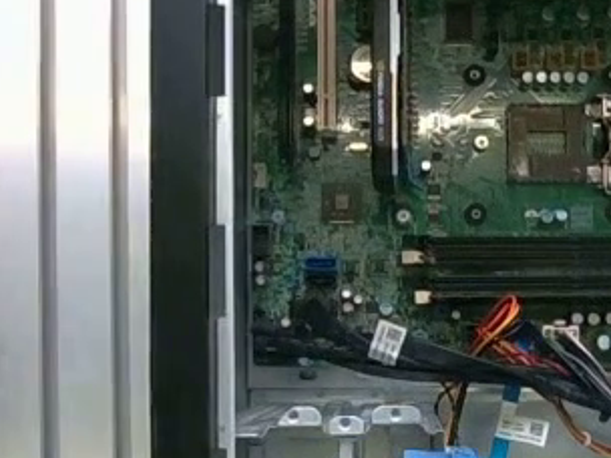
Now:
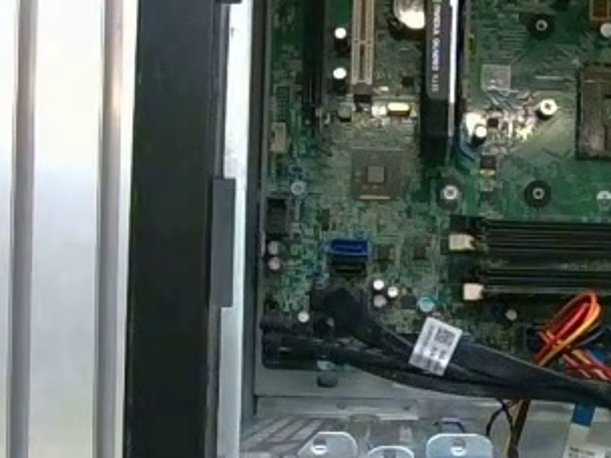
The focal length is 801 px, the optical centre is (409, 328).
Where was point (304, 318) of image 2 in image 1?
[286, 323]
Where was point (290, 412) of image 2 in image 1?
[278, 401]
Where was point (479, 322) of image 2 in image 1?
[431, 321]
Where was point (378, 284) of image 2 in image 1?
[346, 293]
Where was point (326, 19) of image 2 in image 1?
[296, 76]
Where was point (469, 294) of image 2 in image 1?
[419, 299]
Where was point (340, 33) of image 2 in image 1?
[308, 88]
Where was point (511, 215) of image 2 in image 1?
[454, 233]
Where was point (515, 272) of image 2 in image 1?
[458, 279]
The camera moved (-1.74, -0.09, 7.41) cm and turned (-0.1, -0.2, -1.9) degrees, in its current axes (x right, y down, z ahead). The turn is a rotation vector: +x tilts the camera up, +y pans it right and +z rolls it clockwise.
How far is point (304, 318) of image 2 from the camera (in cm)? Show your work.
Same point in image 1: (286, 323)
Lens distortion: small
With the camera's turn undone = (286, 323) rotated by (0.1, 0.2, 1.9) degrees = (289, 318)
Shift in x = 289 - 304 = -15 px
Pixels from centre = 289 - 409 = -120 px
Depth = (focal length × move right - pixels from centre × move ahead) / shift = (801 × (-1.74) - (-120) × 7.41) / (-15) = (-1393.74 - (-889.2)) / (-15) = -504.54 / (-15) = 33.6 cm
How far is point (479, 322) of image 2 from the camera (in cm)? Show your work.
Same point in image 1: (431, 321)
Lens distortion: small
With the camera's turn undone = (431, 321) rotated by (0.1, 0.2, 1.9) degrees = (434, 320)
Shift in x = 434 - 479 = -45 px
Pixels from centre = 434 - 409 = 25 px
Depth = (focal length × move right - pixels from centre × move ahead) / shift = (801 × (-1.74) - 25 × 7.41) / (-45) = (-1393.74 - 185.25) / (-45) = -1578.99 / (-45) = 35.1 cm
